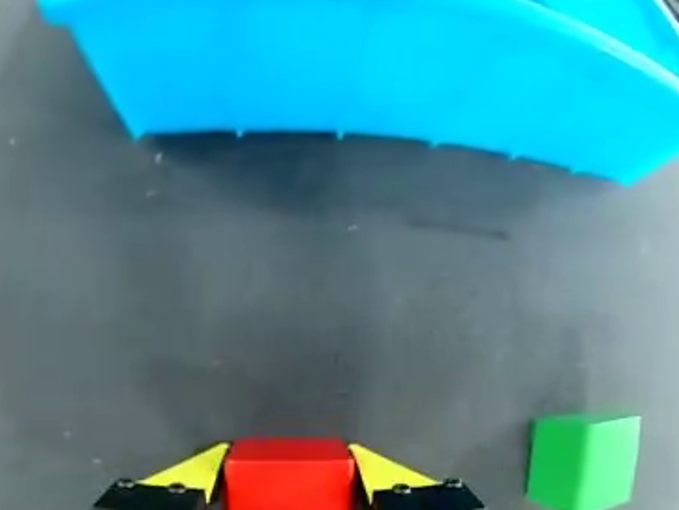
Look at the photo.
which nearer the spot at (203, 317) or the red cube located at (289, 507): The red cube located at (289, 507)
the spot at (141, 150) compared to the spot at (130, 94), nearer: The spot at (130, 94)
depth reading for the spot at (404, 14): 8.0 cm
farther one between the spot at (321, 284) and the spot at (269, 475): The spot at (321, 284)
